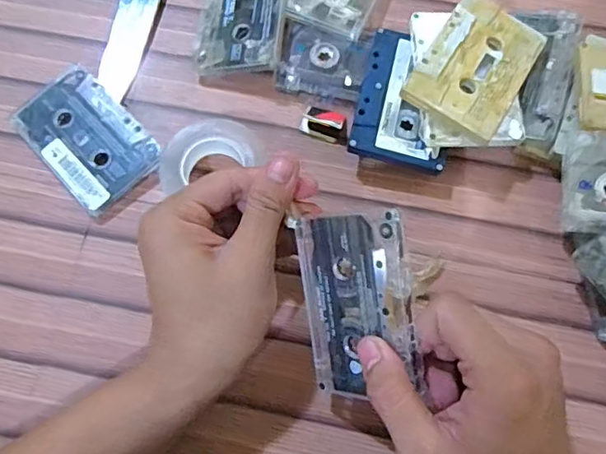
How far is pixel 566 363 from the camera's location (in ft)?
1.121

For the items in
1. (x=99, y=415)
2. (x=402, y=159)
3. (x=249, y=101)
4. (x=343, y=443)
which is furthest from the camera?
(x=249, y=101)

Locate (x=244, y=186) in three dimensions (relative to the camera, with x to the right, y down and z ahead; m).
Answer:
(-0.032, -0.022, 0.300)

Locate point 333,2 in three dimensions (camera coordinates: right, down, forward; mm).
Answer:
(22, -162, 403)

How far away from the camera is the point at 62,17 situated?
1.418 ft

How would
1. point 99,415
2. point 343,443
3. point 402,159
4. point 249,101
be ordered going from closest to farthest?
1. point 99,415
2. point 343,443
3. point 402,159
4. point 249,101

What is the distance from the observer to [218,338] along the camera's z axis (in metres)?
0.280

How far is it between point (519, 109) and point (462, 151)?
45 mm

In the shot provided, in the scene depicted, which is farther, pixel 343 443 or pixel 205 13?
pixel 205 13

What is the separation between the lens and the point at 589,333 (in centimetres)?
34.5

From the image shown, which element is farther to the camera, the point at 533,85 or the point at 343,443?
the point at 533,85

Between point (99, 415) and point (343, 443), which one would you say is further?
point (343, 443)

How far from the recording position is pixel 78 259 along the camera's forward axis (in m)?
0.359

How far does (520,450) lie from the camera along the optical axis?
24.1cm

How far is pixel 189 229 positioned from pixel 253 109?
0.141 m

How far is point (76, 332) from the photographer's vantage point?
0.346m

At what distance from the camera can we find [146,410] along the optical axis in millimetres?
272

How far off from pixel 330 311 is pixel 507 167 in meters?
0.168

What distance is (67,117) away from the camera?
381mm

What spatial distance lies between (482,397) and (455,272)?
122mm

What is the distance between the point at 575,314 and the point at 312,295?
0.171 metres

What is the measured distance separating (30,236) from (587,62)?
1.247 ft

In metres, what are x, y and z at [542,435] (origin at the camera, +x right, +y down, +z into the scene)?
(0.105, 0.091, 0.244)
